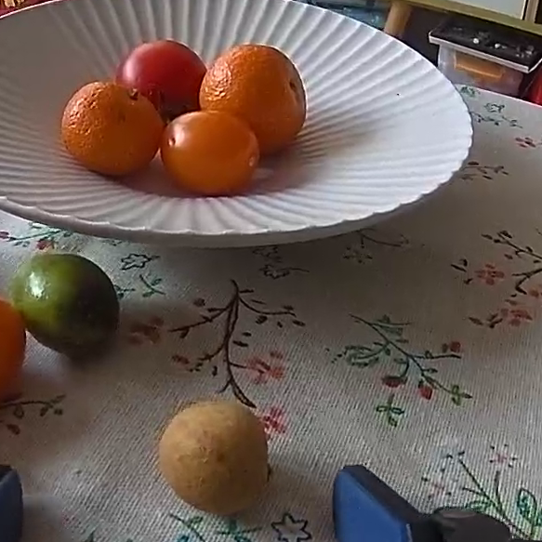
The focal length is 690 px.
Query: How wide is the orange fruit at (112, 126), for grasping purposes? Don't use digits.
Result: four centimetres
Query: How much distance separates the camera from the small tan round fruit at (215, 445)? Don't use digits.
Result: fifteen centimetres
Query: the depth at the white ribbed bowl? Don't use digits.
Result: twenty-four centimetres
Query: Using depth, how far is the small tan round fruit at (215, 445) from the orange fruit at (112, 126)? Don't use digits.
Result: thirteen centimetres
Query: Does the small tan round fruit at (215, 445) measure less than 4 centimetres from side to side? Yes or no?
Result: yes
